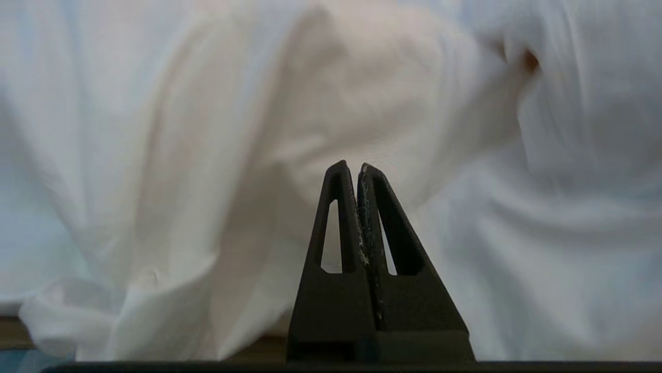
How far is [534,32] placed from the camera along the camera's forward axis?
0.495ft

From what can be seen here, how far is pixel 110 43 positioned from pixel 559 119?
0.228 m

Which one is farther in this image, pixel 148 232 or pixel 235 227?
pixel 235 227

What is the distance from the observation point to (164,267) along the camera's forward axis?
6.12 inches

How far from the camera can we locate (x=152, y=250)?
154mm

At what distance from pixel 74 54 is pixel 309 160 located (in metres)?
0.137

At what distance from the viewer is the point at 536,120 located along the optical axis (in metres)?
0.157

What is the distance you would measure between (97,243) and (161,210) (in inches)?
1.12

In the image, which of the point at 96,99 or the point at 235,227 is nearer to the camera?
the point at 96,99

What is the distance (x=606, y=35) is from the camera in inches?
5.04

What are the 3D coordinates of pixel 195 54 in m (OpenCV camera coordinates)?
(-0.073, -0.071, 0.177)

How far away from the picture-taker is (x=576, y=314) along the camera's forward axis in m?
0.134

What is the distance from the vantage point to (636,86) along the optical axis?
0.125 m

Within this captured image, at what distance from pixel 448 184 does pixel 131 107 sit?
0.549 feet

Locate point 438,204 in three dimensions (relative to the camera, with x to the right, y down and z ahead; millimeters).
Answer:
(56, 9, 180)

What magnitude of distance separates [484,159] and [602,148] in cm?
5.5

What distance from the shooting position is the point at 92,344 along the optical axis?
0.139 metres

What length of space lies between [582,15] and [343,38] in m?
0.108

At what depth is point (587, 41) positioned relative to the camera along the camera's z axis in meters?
0.131

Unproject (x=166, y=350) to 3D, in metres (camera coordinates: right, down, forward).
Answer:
(-0.081, 0.079, 0.161)
